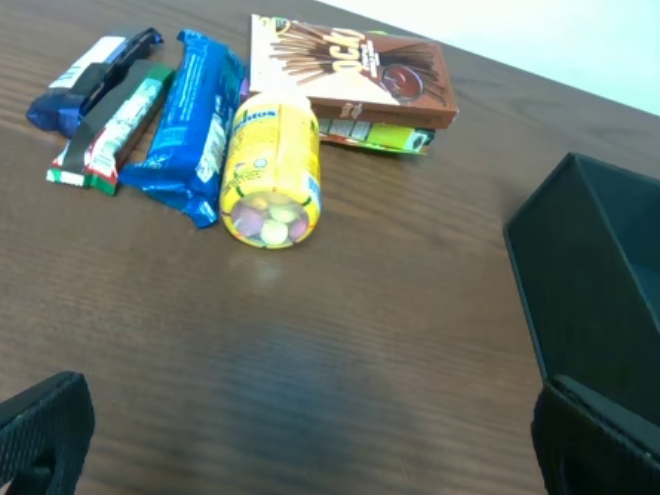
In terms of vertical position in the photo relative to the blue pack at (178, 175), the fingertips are further down.
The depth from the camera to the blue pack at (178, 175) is 10 inches.
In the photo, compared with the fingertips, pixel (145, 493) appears lower.
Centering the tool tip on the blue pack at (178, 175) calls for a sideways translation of 3 inches left.
